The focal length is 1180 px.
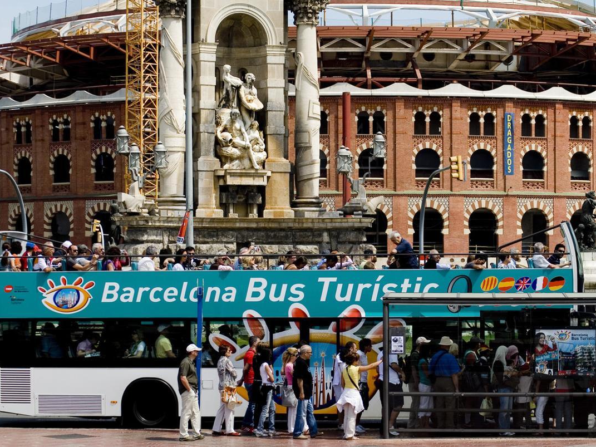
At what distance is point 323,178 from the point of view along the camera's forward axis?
249ft

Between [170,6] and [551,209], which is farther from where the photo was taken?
[551,209]

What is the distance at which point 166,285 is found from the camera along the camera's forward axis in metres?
21.5

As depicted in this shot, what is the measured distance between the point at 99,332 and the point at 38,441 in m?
2.85

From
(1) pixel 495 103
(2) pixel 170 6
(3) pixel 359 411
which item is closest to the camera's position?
(3) pixel 359 411

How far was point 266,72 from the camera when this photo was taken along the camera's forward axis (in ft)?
112

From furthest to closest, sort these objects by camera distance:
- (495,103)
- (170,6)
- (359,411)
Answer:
(495,103)
(170,6)
(359,411)

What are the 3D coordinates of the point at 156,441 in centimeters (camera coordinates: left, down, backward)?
(236, 363, -1962)

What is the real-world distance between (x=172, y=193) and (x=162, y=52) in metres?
4.12

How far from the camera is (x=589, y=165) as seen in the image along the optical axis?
78576mm

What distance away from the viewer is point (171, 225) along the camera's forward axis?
32.8 metres

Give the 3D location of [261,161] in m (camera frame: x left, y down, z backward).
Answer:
(1.04, -1.80, -34.00)

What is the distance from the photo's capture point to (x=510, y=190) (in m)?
76.3

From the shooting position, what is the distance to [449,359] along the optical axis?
19.9 meters

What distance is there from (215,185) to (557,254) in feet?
45.9

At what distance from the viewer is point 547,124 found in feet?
252

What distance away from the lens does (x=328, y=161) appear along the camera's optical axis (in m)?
75.8

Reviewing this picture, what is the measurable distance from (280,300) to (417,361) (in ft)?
9.26

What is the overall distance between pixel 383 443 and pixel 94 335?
19.7 ft

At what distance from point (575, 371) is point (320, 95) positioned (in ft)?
186

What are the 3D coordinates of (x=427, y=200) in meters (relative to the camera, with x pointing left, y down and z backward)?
(-8.35, -1.47, -75.88)

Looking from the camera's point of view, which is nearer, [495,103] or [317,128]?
[317,128]

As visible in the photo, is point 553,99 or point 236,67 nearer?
point 236,67
